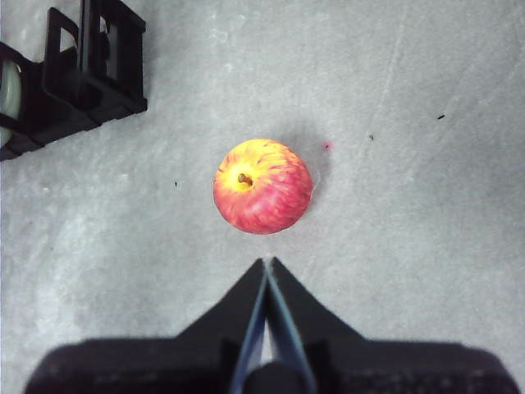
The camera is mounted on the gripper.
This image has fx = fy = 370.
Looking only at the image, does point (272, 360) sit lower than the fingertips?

yes

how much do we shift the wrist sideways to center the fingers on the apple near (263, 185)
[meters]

0.003 meters left

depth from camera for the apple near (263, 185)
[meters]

0.266 meters

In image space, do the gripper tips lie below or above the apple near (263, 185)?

below

